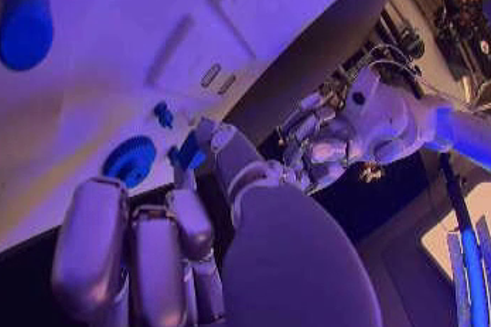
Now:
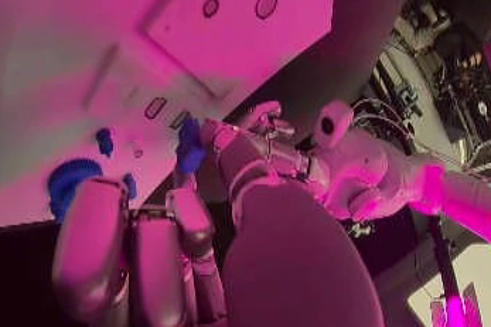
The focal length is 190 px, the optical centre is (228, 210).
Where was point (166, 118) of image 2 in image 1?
[216, 85]
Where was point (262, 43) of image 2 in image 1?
[299, 7]
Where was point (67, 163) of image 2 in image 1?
[122, 144]
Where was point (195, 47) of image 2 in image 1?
[252, 16]
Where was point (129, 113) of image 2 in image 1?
[188, 84]
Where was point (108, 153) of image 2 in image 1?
[169, 124]
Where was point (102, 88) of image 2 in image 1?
[171, 60]
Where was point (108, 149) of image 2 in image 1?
[168, 121]
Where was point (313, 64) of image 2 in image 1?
[333, 19]
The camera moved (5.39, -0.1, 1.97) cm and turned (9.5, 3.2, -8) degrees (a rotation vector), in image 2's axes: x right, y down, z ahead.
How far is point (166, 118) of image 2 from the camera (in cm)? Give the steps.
Match in image 1: (216, 85)
Lens distortion: too large to triangulate
Depth ≈ 17.9 cm
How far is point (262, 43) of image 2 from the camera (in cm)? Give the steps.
Match in image 1: (299, 7)
Lens distortion: too large to triangulate
Depth ≈ 15.9 cm
